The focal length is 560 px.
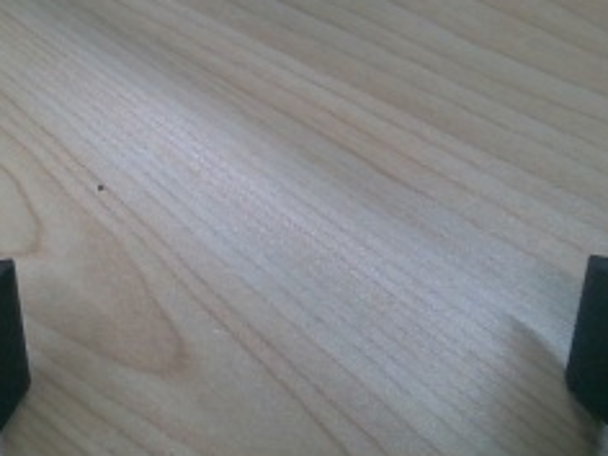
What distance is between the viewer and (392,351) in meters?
0.099

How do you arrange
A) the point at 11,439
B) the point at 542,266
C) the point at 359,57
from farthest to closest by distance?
the point at 359,57, the point at 542,266, the point at 11,439

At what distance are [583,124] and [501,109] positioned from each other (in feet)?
0.057

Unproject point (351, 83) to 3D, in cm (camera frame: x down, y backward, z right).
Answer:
(-3.2, -12.8, 1.0)

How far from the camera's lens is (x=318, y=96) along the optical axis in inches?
4.92

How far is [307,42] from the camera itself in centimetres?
13.3

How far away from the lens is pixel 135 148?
0.376 ft

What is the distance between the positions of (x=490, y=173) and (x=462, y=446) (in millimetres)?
55

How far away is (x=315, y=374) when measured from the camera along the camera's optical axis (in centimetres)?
9.6

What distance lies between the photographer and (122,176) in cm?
11.1

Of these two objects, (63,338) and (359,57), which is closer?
(63,338)

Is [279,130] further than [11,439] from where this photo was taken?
Yes

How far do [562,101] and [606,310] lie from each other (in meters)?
0.065

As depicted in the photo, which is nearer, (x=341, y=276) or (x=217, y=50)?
(x=341, y=276)

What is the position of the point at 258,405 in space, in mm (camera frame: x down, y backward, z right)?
(30, -93, -8)

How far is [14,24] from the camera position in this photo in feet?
0.421

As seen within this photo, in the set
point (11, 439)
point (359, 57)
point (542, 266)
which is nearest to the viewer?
point (11, 439)

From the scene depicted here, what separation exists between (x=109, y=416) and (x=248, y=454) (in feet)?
0.078

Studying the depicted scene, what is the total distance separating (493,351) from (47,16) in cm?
12.3

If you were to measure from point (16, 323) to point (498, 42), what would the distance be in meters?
0.120

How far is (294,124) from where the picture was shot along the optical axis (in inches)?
4.75

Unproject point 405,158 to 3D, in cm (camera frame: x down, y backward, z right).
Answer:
(-1.4, -11.9, 2.1)

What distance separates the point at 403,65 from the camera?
131mm
